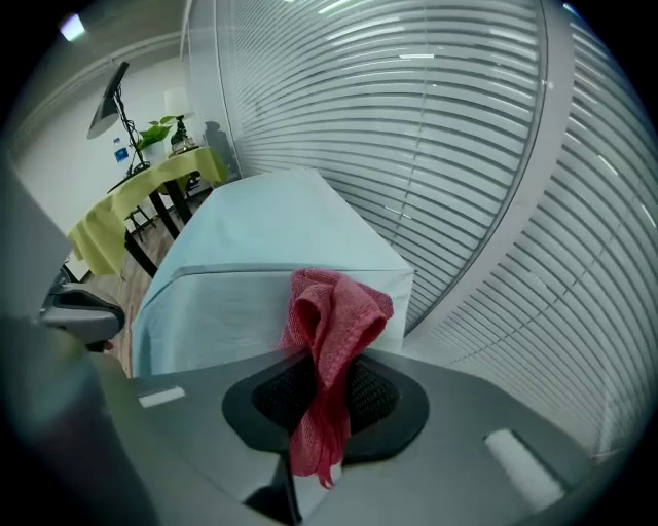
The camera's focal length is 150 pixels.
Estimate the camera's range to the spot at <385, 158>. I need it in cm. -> It's 26.9 cm away.
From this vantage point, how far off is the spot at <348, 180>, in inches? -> Close to 14.2 in.
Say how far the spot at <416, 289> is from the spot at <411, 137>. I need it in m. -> About 0.344 m, straight-line.
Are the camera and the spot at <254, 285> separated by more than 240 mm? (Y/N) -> N.
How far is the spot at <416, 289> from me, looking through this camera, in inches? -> Somewhere near 14.7 in.
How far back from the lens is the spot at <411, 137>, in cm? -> Maybe 21.0 cm.
